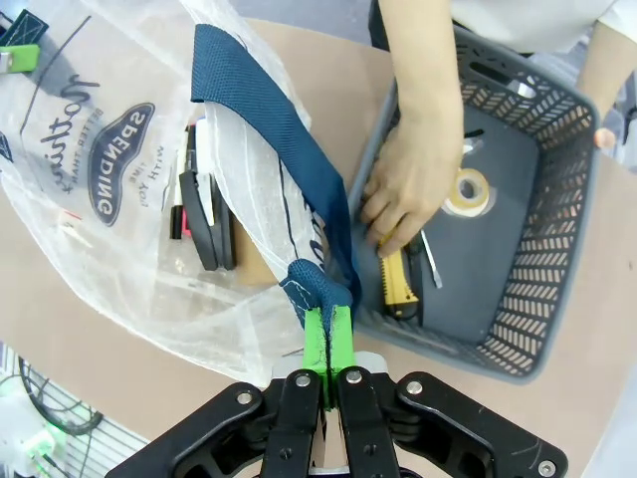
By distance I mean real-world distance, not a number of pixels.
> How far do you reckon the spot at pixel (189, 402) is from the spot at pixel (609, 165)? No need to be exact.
About 673 mm.
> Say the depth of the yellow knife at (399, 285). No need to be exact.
It's roughly 397 mm from the lens.
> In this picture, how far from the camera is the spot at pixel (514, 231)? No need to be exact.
Maybe 405 mm.
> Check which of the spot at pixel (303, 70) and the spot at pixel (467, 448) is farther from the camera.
The spot at pixel (303, 70) is the farther one.
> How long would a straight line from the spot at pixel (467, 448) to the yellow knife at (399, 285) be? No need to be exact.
It comes to 323 mm.
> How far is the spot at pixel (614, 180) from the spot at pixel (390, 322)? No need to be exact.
roughly 402 mm
